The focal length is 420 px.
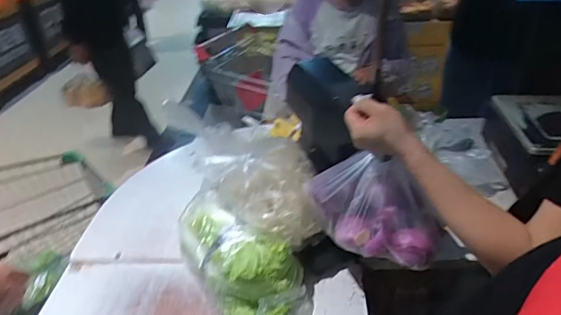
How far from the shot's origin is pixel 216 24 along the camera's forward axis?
106.28 inches

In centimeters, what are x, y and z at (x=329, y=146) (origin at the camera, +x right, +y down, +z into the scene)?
(10.0, -2.2, 86.7)

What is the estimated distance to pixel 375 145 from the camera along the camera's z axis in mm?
613

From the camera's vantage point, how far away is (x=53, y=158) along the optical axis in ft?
4.427

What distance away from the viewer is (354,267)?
2.908 ft

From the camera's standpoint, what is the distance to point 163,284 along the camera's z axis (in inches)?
33.10

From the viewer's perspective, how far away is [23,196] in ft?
4.482

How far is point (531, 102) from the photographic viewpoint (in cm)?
103.1

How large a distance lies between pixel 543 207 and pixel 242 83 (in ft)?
4.596

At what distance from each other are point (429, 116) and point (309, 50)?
397 millimetres

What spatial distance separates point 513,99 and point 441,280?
1.560 ft

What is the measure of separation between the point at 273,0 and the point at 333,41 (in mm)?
810

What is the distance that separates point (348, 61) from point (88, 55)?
5.603 feet

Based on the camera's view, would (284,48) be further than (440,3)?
No

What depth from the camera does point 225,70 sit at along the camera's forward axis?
5.929 ft

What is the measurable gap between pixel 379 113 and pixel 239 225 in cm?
36.5

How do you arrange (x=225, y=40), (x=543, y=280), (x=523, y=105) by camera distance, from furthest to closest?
(x=225, y=40), (x=523, y=105), (x=543, y=280)

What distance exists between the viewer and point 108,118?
104.93 inches

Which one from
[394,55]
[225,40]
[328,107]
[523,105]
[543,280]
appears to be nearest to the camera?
[543,280]

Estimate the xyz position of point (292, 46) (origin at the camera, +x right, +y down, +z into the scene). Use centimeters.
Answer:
(3.6, -32.9, 125.4)

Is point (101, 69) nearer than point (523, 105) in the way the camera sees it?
No

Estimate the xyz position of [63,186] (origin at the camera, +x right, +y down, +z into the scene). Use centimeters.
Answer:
(-72.2, 9.6, 140.3)

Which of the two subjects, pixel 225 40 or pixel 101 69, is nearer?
pixel 225 40
